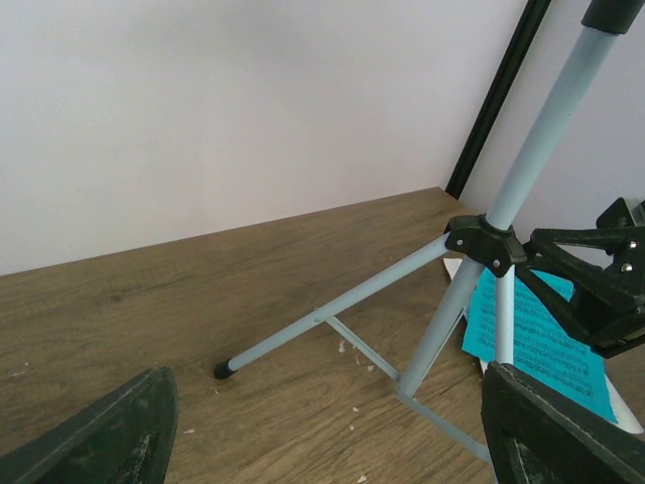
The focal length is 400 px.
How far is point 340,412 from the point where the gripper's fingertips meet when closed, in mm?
389

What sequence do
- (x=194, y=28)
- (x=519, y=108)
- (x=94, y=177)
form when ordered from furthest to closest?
1. (x=519, y=108)
2. (x=94, y=177)
3. (x=194, y=28)

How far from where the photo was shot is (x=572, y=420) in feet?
0.21

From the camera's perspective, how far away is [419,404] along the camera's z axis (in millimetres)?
448

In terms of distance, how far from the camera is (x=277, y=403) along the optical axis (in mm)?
445

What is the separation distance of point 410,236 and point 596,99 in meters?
0.41

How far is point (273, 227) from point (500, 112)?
1.825ft

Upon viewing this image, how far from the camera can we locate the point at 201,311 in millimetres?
527

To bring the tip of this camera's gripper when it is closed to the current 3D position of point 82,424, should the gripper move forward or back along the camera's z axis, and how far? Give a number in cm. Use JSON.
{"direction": "back", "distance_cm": 3.0}

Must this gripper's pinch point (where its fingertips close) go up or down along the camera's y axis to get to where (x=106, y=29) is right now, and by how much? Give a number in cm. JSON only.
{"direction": "up", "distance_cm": 26.5}

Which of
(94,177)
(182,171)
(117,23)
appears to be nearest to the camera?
(117,23)

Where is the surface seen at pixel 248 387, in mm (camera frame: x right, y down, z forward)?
(-90, 164, 454)

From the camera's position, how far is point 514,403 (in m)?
0.08

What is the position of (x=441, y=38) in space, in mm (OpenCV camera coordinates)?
(199, -356, 675)

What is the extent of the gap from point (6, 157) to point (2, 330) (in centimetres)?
19.7

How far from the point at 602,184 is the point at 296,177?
0.56 meters

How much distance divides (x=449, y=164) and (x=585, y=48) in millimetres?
724

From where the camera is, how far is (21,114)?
1.382ft

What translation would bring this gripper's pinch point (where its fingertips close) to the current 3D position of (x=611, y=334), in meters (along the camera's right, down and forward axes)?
(0.212, 0.032, 0.197)

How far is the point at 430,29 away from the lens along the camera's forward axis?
2.133 feet

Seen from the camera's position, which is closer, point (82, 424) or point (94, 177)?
point (82, 424)

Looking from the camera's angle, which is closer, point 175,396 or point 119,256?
point 175,396

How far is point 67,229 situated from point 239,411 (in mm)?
337

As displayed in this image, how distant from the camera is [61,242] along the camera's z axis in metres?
0.53

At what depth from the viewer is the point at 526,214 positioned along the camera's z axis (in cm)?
85.2

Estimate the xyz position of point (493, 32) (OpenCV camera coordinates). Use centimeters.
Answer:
(31.2, -39.8, 73.2)

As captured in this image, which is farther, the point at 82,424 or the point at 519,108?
the point at 519,108
